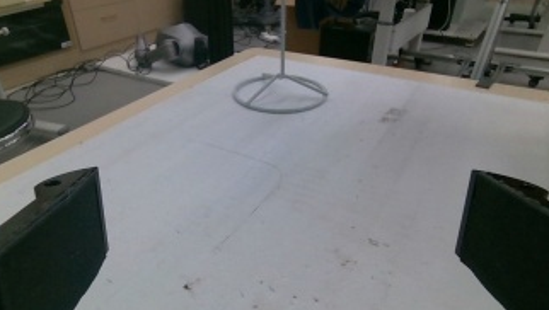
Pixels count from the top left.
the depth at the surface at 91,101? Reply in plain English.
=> It's roughly 2.08 meters from the lens.
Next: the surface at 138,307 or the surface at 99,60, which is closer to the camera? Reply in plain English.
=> That would be the surface at 138,307.
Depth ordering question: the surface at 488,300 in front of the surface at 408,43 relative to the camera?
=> yes
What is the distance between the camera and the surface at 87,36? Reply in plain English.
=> Roughly 2.57 meters from the viewpoint.
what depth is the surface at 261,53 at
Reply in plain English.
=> Around 0.73 meters.
